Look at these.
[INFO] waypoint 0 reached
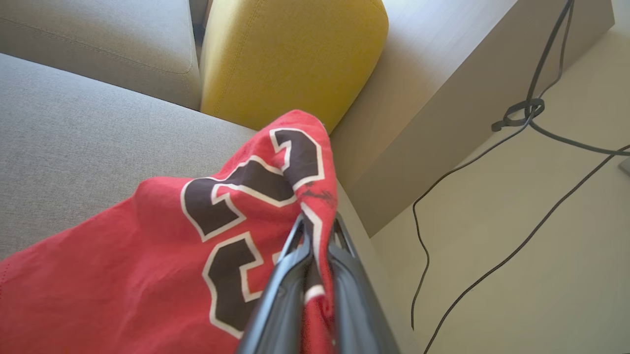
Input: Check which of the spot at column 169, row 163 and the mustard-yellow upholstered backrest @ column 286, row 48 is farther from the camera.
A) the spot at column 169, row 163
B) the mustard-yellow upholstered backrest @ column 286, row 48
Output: B
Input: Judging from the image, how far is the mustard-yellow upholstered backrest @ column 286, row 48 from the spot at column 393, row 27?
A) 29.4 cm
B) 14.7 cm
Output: A
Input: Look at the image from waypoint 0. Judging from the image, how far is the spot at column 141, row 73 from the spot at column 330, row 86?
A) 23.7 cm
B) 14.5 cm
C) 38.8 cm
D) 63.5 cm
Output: C
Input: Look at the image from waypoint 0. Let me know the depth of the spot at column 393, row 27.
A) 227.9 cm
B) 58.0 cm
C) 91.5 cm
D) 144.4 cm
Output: B
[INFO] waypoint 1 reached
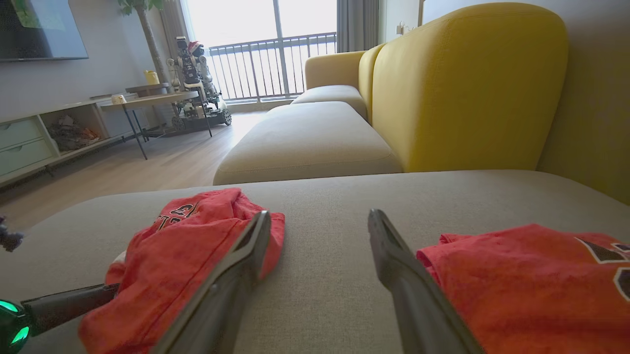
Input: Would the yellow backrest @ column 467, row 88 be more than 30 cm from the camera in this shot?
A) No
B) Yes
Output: B
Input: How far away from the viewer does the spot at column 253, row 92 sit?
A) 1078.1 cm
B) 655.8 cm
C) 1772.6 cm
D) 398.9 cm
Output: D
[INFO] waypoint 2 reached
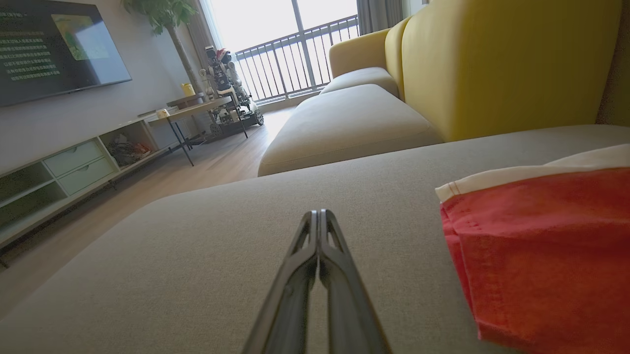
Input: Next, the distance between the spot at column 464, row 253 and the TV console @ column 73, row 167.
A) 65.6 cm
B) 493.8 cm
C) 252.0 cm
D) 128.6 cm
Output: C
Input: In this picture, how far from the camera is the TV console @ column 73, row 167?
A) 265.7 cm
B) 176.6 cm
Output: B
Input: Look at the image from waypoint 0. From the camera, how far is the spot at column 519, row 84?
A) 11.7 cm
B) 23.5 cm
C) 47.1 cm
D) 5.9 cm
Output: C
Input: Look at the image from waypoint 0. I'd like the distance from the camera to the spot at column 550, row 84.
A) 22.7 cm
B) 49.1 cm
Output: B
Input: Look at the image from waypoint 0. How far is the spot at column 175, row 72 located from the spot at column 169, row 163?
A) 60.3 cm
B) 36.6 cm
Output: B
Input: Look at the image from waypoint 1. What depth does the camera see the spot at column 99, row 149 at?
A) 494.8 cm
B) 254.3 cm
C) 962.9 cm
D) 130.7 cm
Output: B
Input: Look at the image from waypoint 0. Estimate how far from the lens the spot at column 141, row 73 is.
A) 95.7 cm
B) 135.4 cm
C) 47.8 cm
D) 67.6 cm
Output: C
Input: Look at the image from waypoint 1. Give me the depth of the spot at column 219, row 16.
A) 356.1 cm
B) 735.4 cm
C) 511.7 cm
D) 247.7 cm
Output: A
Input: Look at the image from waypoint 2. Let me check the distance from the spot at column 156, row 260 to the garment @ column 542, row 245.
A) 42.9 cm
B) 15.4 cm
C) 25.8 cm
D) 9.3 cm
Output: A
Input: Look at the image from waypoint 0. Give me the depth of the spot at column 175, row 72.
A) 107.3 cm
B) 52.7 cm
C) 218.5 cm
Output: B
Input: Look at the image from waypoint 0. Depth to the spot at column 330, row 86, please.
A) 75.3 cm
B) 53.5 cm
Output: B
